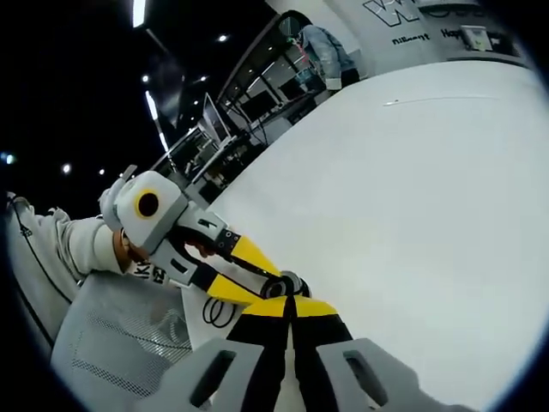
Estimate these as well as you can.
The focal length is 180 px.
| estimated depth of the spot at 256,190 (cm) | 40 |
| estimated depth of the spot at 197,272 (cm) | 14 |
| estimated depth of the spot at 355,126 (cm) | 33 |
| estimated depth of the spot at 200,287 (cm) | 13 |
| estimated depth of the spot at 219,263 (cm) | 27 |
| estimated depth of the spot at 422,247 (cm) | 10 |
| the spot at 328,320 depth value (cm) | 7 |
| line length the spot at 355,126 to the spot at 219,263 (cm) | 37 |
